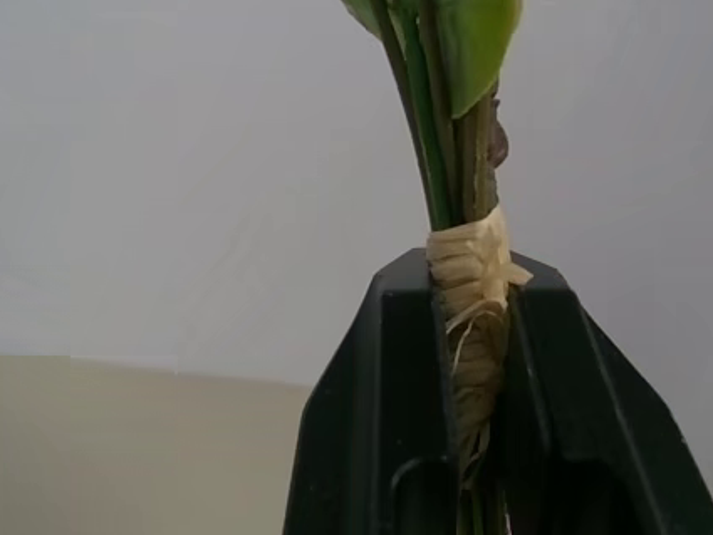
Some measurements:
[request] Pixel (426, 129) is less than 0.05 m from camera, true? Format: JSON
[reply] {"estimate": false}
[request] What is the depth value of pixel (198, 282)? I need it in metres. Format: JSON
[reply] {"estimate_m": 0.602}
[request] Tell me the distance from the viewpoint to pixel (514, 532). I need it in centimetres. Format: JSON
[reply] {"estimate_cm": 7.2}
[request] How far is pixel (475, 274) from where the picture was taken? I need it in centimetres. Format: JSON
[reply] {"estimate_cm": 7.7}
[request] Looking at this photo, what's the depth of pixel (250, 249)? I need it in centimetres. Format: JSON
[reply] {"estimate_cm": 62.4}
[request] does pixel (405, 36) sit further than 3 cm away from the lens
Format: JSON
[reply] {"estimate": true}
